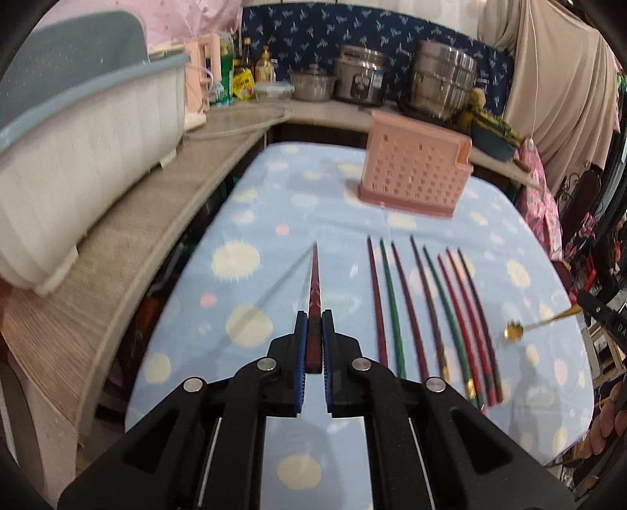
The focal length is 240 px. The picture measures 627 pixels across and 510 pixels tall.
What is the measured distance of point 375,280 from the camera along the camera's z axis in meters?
0.283

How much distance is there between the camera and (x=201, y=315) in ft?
0.764

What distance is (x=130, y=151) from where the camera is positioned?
217mm

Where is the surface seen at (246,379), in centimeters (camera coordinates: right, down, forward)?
(-2.1, 3.8, 6.5)

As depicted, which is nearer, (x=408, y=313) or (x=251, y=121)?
(x=408, y=313)

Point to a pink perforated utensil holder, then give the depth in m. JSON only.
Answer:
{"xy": [415, 177], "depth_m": 0.347}

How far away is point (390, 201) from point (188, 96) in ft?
1.965

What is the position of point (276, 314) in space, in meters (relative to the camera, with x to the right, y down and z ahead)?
(-0.040, 0.063, 0.244)

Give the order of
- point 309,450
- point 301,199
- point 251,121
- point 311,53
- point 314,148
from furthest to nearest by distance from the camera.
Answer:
point 311,53
point 314,148
point 251,121
point 301,199
point 309,450

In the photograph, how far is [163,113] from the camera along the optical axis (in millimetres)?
246

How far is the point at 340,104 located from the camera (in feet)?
2.703

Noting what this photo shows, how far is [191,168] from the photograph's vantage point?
0.320 metres

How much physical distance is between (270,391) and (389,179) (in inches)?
14.27

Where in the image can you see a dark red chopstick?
(315, 282)

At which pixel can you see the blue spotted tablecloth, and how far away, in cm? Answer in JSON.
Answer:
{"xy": [274, 188], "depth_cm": 40.6}

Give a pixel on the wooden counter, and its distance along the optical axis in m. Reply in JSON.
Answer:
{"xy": [129, 251], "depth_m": 0.198}

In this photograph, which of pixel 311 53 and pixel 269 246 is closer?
pixel 269 246

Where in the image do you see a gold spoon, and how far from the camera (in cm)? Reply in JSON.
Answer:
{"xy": [513, 332], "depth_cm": 23.4}

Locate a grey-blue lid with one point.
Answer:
(85, 62)

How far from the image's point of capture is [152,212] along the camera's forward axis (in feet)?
0.798

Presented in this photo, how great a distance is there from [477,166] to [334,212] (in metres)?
0.761

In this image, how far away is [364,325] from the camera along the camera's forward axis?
24.3 cm

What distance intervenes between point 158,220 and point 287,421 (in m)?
0.249
